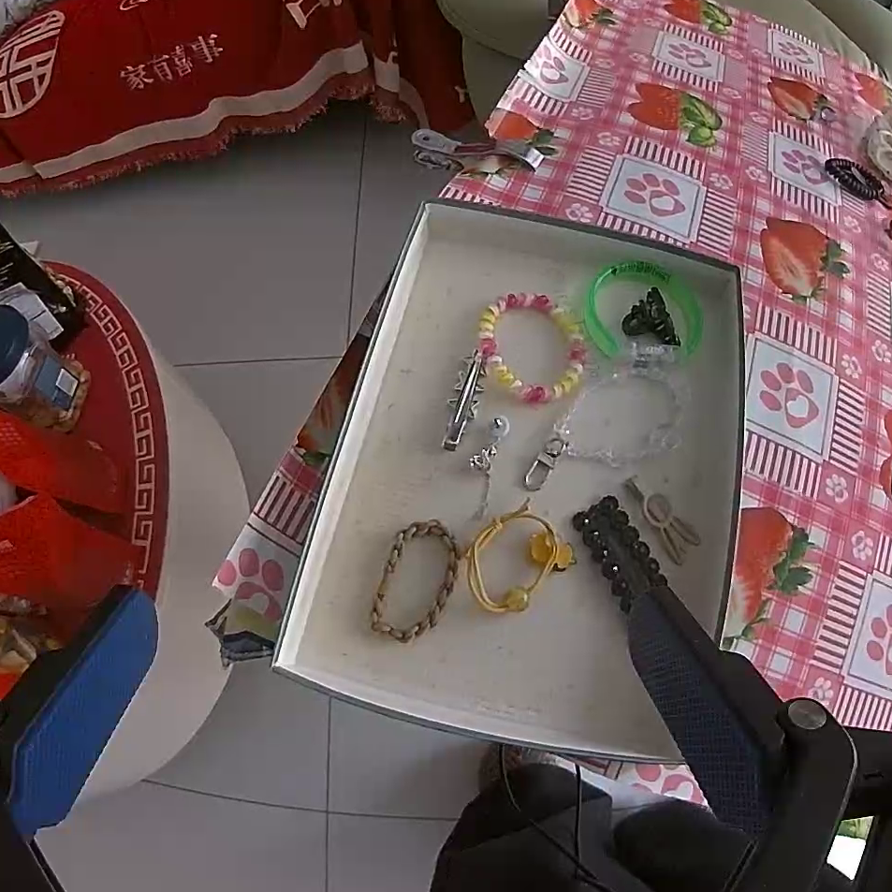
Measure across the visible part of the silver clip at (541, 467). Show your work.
Physical size ≈ 3.5 cm
Opposite edges: (528, 489), (561, 436)
Size in pixels = √((561 - 528)² + (489 - 436)²) = 62 px
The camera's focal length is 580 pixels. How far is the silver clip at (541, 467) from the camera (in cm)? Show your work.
Distance from the camera = focal length × physical size / size in pixels = 580 × 3.5 / 62 = 32.7 cm
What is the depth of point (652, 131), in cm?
40.2
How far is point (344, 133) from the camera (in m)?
1.163
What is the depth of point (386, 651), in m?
0.281
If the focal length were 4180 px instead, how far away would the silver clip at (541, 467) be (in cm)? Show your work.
Distance from the camera = focal length × physical size / size in pixels = 4180 × 3.5 / 62 = 236.0 cm
